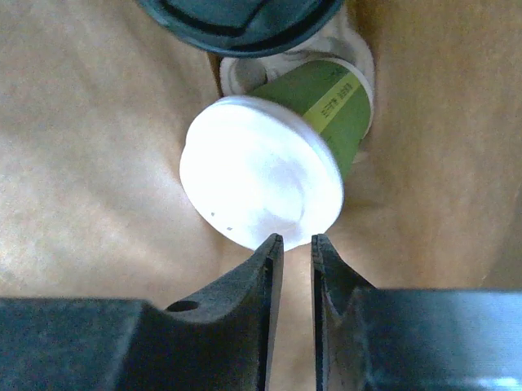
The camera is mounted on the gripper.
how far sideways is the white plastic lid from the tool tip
Left by 25 mm.
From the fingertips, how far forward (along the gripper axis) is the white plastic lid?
40 mm.
